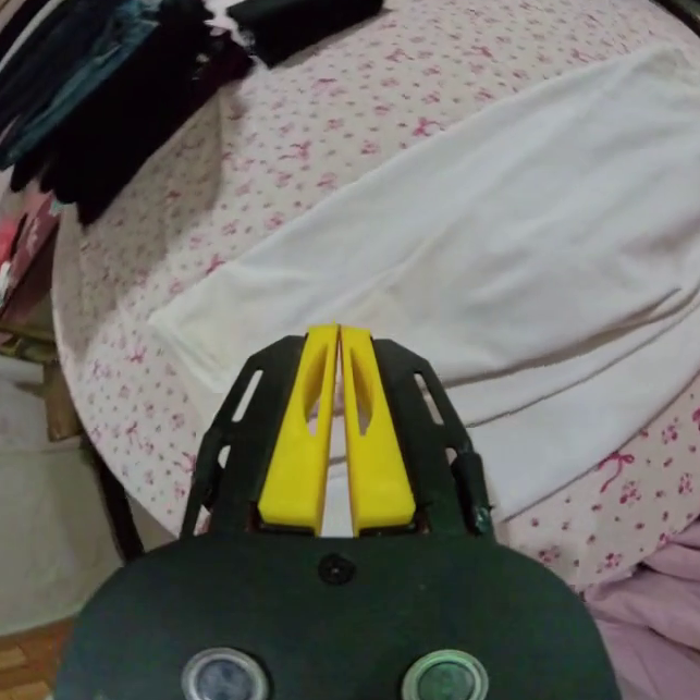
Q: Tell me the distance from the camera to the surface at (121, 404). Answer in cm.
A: 31.0 centimetres
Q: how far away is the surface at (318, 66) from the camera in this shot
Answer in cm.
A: 28.5 centimetres
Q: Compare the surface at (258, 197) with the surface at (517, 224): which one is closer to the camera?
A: the surface at (517, 224)
